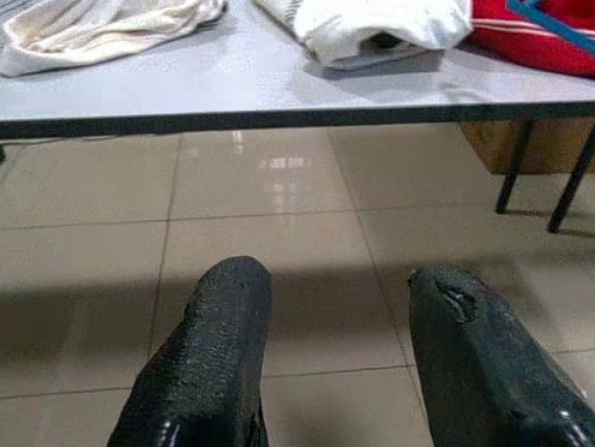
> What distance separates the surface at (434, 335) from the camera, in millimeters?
84 mm
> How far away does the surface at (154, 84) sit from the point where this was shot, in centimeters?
42.0 cm
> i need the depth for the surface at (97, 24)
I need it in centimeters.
46.8 cm
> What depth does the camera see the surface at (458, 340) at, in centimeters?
7.3 cm
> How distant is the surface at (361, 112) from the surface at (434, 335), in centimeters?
33.2 cm
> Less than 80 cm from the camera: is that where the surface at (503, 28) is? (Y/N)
Y
